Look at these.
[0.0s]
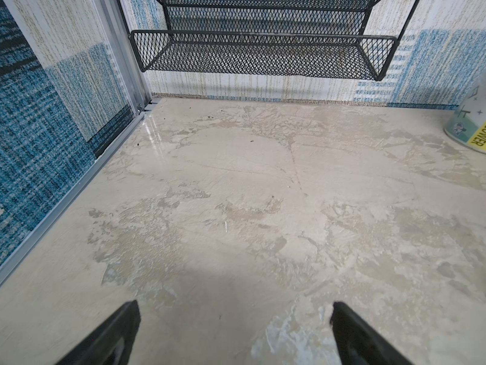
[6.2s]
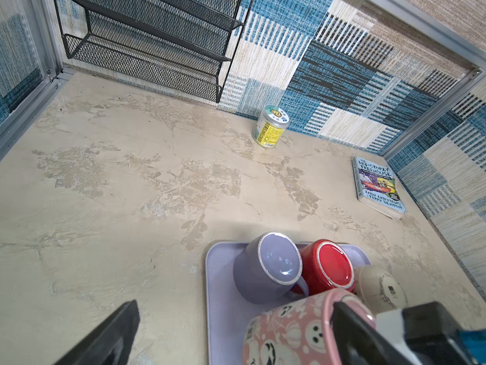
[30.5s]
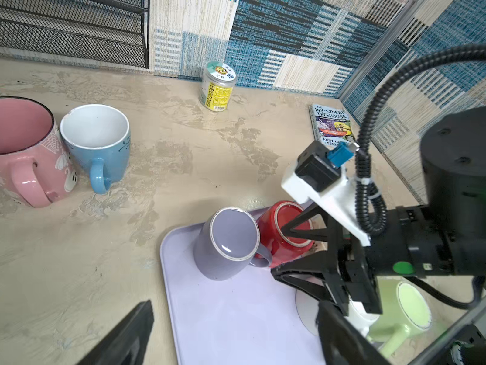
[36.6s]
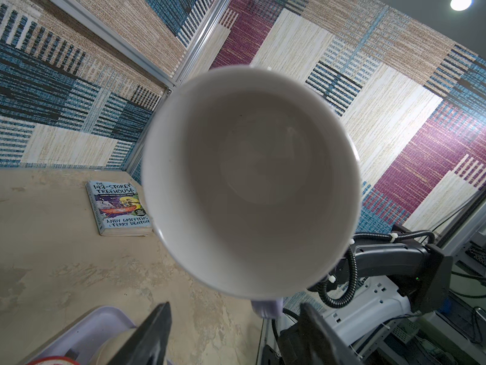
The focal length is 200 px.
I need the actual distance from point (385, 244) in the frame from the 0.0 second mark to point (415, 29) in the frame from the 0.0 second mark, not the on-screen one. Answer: Looks like 33.9cm.
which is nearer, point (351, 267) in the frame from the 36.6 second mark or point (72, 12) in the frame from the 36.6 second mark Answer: Pretty sure it's point (351, 267) in the frame from the 36.6 second mark.
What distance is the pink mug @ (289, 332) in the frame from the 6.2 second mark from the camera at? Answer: 18.7cm.
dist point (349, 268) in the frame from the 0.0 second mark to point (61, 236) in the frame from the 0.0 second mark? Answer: 28.1cm or so.
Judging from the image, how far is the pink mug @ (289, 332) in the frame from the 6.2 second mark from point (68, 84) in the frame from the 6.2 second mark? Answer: roughly 64.0cm
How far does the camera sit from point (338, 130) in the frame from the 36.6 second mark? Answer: Its depth is about 6.8cm.
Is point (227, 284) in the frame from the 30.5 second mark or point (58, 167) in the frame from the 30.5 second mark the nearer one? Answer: Point (58, 167) in the frame from the 30.5 second mark is the nearer one.
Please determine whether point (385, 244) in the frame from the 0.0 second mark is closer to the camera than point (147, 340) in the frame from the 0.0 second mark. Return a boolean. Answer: False
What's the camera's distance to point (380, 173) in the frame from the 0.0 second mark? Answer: Close to 26.2cm.
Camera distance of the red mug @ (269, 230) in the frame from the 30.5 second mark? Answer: Depth: 32.1cm.
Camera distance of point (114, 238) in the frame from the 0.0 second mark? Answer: 20.2cm, roughly.
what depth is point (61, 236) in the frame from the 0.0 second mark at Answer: The depth is 20.4cm.
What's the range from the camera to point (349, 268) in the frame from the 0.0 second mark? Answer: 18.5cm or so.
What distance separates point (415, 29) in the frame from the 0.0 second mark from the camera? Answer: Point (415, 29) in the frame from the 0.0 second mark sits about 32.7cm away.
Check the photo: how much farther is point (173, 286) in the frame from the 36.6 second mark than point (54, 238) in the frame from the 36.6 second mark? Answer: About 10.1cm.
